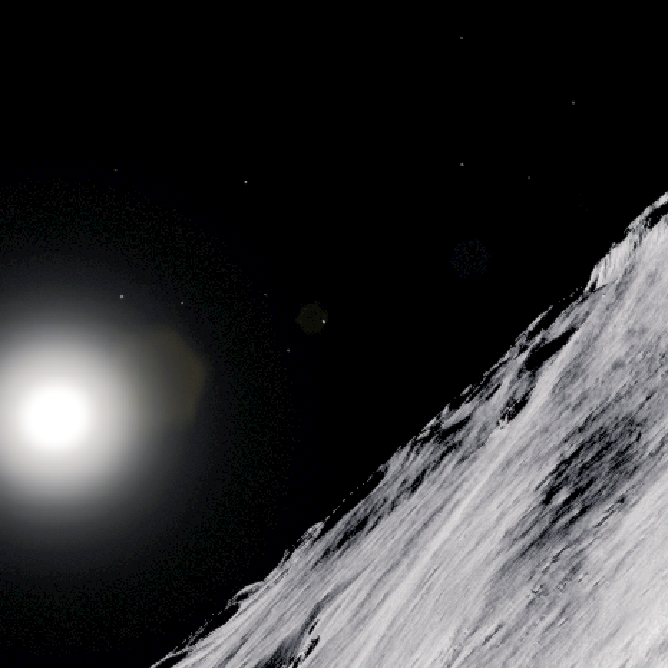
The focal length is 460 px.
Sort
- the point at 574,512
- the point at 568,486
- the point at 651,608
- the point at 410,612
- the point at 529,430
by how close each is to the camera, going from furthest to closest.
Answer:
1. the point at 529,430
2. the point at 410,612
3. the point at 568,486
4. the point at 574,512
5. the point at 651,608

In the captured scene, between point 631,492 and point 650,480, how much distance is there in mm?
962

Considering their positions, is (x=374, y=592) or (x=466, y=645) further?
(x=374, y=592)

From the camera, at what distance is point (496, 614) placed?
19265mm

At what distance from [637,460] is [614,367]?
3885 centimetres

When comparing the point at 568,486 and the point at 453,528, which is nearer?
the point at 568,486

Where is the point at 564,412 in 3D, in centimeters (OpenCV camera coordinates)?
(3054, 1008, 5835)

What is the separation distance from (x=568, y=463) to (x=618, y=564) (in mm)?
21610

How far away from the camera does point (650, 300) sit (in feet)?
236

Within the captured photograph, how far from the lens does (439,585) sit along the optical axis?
3380 centimetres

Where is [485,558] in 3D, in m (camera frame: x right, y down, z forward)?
(9.52, 13.59, 28.63)

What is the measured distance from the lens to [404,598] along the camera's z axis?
145 feet

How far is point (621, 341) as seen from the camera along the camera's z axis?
2671 inches

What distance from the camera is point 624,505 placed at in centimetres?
1887

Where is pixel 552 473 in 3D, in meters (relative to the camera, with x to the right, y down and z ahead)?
(16.73, 10.42, 34.09)

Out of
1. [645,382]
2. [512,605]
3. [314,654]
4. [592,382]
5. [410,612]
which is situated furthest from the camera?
[314,654]

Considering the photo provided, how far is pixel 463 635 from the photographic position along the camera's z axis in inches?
803

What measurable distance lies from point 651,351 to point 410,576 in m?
40.3

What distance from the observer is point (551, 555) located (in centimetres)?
2020

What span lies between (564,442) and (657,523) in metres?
30.9

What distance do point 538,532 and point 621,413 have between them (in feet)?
56.4

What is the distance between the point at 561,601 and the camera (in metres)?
15.0
